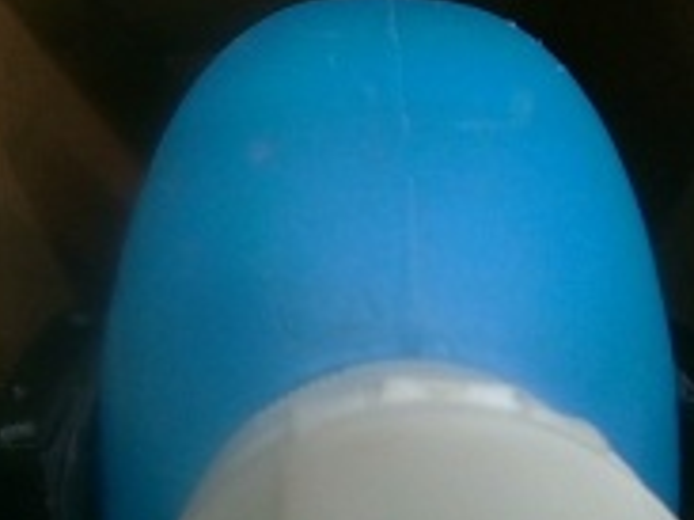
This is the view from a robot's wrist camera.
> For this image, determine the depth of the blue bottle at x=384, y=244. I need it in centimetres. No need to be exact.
Around 7 centimetres.
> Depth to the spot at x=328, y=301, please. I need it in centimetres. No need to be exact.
Around 6 centimetres.
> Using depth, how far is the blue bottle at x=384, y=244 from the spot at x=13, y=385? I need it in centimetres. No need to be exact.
Around 4 centimetres.
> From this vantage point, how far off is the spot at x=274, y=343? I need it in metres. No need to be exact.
Around 0.07 metres.
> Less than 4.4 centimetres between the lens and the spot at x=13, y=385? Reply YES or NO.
NO.
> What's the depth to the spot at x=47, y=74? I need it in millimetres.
Around 99 millimetres.
